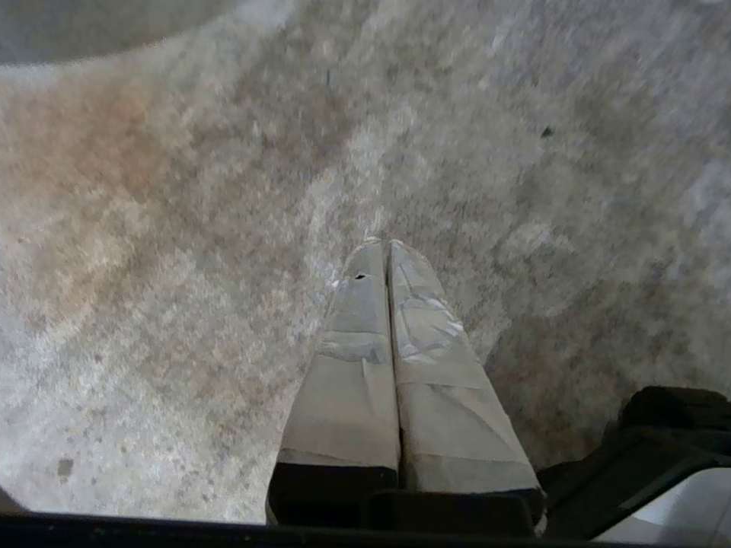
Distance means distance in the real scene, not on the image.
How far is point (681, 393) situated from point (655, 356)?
0.246 ft

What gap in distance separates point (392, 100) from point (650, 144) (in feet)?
0.961

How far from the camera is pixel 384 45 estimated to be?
0.557 metres

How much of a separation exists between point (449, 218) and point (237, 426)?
0.343 m

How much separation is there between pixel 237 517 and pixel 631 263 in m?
0.539

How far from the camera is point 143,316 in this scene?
1.832 feet

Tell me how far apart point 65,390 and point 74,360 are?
3.9cm

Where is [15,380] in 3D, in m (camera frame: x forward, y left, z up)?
(0.557, 0.418, -0.127)

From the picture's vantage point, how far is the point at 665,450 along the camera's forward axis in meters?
0.350

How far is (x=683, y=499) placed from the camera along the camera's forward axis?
1.070 ft

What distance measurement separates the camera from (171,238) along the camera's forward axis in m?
0.556

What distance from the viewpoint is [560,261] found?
22.42 inches

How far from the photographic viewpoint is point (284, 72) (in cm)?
55.5

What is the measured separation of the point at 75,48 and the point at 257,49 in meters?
0.212

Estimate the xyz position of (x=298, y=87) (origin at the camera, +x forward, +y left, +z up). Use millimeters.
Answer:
(555, 77, 211)

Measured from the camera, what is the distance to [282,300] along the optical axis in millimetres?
562

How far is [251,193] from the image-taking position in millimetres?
557

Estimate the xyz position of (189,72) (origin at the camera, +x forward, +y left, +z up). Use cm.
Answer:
(55.2, 20.2, 23.0)
